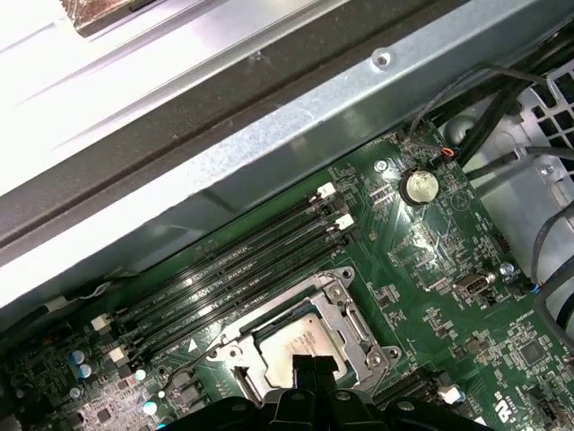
Q1. i need the depth for the cpu located at column 291, row 341
I need it in mm. No need to be exact. Spell it out.
A1. two hundred six millimetres

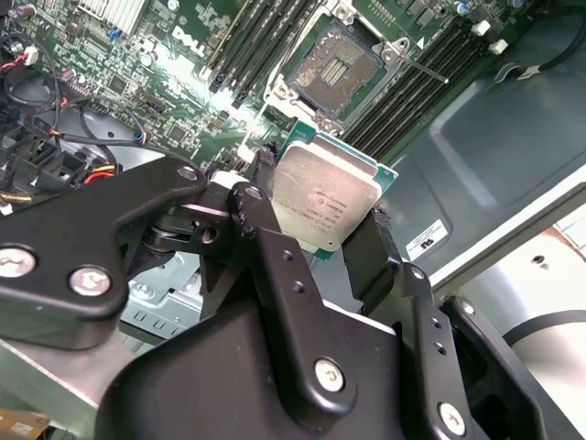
Q2. i need the depth for the green circuit board located at column 138, row 55
I need it in mm. No need to be exact. Spell it out.
A2. two hundred seventy-seven millimetres

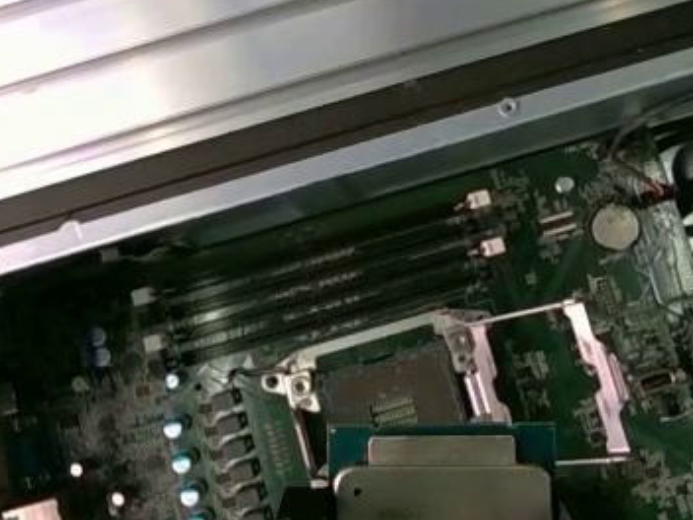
Q3. i need the depth for point column 544, row 339
I need it in mm. No need to be exact. Spell it out.
A3. three hundred thirty-six millimetres

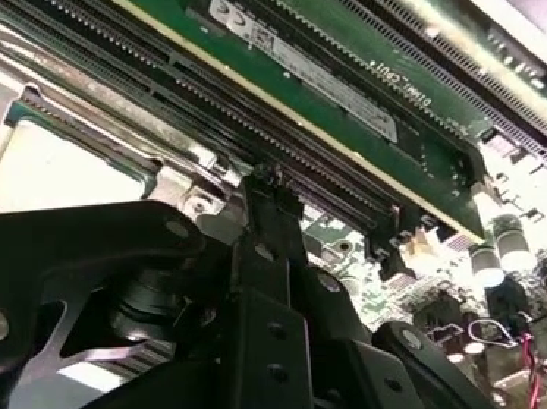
Q4. i need the depth for point column 204, row 78
I need it in mm. No need to be exact. Spell it out.
A4. one hundred thirty-seven millimetres

